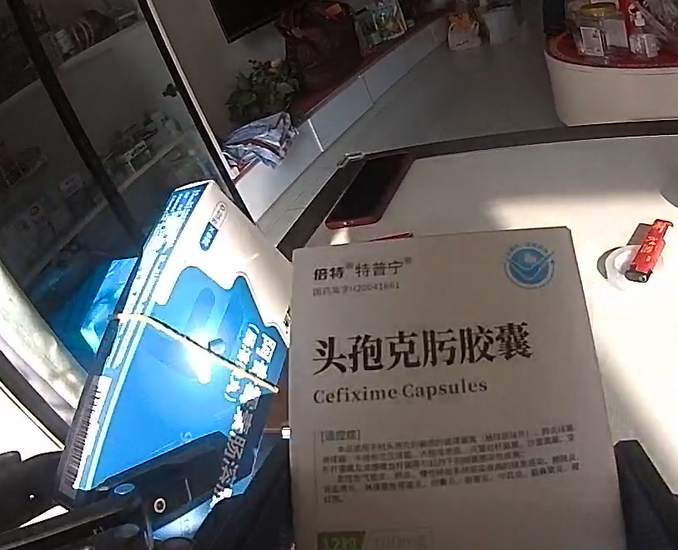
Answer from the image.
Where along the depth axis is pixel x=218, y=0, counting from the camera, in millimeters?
Somewhere near 2046mm.

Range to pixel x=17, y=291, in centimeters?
Approximately 94.7cm.

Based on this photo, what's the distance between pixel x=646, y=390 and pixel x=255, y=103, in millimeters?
roughly 2166mm

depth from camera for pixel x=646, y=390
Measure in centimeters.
Approximately 29.2cm.

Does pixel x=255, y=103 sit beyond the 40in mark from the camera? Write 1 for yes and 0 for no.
1

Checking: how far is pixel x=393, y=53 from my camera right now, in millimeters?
The depth is 2857mm.

